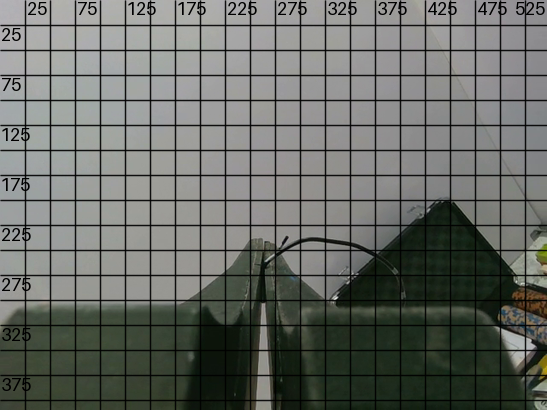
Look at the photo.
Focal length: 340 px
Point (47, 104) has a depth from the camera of 49.4 centimeters.
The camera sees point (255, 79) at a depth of 56.5 centimeters.
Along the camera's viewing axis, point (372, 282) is 59.6 centimeters out.
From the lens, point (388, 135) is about 63.5 centimeters away.
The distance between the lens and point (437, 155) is 66.3 centimeters.
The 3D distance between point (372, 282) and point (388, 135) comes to 27.6 centimeters.
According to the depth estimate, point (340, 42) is 59.6 centimeters from the camera.
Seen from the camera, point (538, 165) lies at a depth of 65.2 centimeters.
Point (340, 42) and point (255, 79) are 17.4 centimeters apart.
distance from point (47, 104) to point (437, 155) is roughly 68.9 centimeters
